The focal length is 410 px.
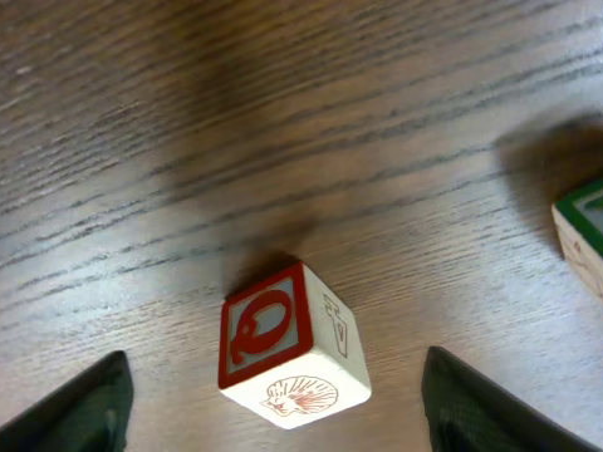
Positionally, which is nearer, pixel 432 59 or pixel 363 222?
pixel 432 59

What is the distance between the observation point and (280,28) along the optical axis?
2.96 inches

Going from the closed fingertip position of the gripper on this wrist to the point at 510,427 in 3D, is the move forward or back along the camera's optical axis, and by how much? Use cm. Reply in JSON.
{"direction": "back", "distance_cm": 3.2}

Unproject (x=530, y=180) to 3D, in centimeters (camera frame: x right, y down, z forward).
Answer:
(5.7, -1.1, 10.4)

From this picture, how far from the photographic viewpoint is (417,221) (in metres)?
0.109

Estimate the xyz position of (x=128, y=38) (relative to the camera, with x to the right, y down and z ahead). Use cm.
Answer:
(-3.2, -3.5, 7.3)

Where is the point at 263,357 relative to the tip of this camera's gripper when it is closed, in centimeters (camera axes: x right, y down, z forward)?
(-0.3, -0.2, 0.4)

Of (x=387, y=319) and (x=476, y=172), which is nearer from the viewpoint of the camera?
(x=476, y=172)

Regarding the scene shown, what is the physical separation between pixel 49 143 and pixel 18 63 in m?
0.017

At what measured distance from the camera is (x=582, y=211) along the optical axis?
10.3cm

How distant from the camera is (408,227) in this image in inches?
4.35

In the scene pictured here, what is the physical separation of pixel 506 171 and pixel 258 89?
6.3 cm

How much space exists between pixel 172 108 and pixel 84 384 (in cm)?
5.6

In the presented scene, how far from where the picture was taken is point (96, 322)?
0.124 meters

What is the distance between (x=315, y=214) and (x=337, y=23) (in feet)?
0.148

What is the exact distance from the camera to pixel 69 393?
0.070 m

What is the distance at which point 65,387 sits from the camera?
7.2 centimetres

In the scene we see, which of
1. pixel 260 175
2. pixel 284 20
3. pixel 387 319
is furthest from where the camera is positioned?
pixel 387 319

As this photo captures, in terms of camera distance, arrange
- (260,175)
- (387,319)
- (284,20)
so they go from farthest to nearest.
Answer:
(387,319) → (260,175) → (284,20)

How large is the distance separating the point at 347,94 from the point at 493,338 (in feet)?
0.364

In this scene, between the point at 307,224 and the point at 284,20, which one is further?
the point at 307,224

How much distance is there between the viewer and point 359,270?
0.119m

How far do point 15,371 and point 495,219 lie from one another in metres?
0.164

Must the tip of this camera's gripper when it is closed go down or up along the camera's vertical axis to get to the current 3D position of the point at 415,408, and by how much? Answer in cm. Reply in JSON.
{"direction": "down", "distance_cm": 4.6}

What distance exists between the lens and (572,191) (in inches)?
4.24

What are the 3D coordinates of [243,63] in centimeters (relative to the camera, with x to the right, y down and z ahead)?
(-1.1, -3.2, 7.9)

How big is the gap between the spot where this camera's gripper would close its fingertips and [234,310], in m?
0.026
